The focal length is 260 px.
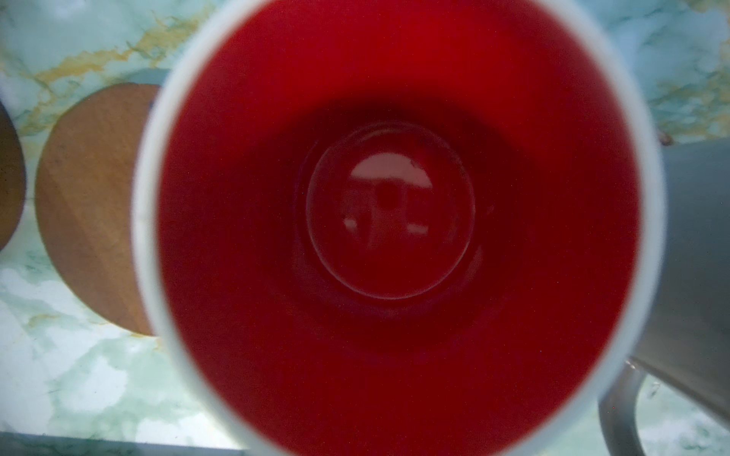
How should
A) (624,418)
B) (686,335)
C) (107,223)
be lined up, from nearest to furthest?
1. (686,335)
2. (624,418)
3. (107,223)

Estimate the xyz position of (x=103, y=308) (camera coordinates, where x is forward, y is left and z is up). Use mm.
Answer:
(122, 135, -39)

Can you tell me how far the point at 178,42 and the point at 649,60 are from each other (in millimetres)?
222

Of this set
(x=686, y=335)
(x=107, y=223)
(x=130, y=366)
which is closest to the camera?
(x=686, y=335)

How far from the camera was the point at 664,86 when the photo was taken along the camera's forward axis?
123 millimetres

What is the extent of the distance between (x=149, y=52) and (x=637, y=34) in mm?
228

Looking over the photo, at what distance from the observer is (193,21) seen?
0.382 feet

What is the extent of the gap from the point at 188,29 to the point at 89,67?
0.050m

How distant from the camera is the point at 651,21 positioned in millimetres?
119

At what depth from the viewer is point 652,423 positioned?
147mm

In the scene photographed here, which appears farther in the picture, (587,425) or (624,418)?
(587,425)

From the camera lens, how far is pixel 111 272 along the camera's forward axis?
0.393ft

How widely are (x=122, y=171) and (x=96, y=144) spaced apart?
0.015 meters

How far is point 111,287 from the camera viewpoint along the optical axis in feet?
0.396

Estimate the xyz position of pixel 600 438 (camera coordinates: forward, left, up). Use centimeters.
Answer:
(14.8, -12.4, -11.9)

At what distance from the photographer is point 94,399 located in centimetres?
14.0

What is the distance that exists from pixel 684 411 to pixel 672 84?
0.171 metres

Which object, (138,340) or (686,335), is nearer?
(686,335)

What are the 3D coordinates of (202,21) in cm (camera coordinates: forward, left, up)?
(11.6, 8.4, 8.6)

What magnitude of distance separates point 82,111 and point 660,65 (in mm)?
264

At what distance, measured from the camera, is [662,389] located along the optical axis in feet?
0.472

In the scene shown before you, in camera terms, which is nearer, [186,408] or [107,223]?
[107,223]

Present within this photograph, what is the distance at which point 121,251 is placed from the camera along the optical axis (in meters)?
0.119
